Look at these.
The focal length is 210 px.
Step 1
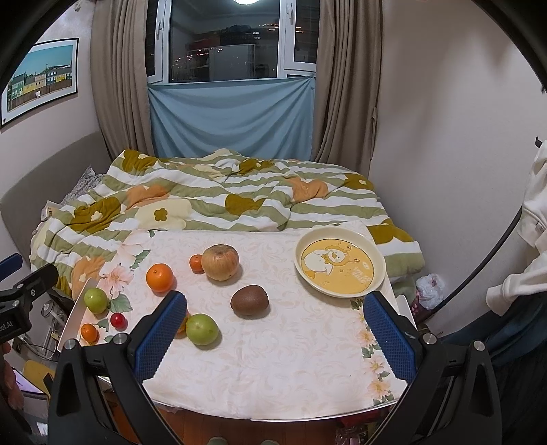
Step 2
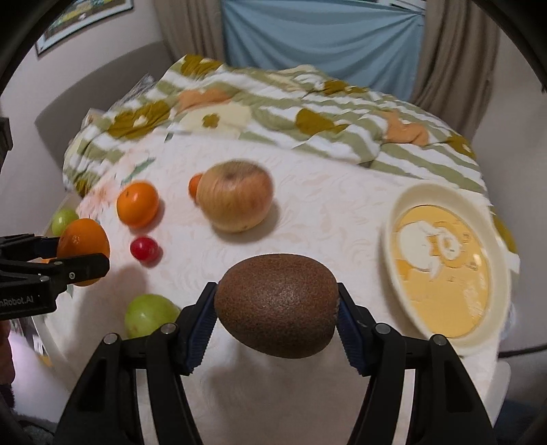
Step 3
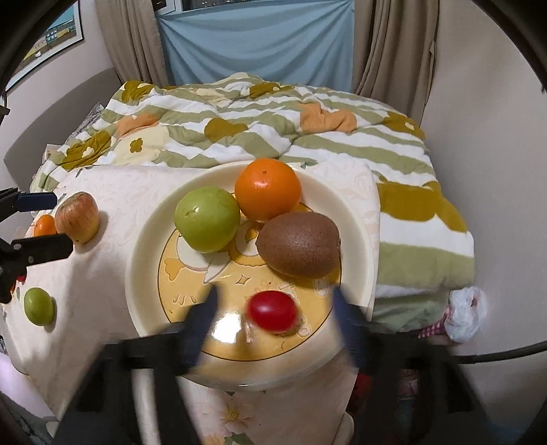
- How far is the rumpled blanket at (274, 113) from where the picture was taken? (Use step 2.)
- 63.7 centimeters.
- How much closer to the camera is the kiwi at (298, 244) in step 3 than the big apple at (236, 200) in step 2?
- 2.4 centimeters.
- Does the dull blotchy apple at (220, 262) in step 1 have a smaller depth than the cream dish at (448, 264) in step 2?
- No.
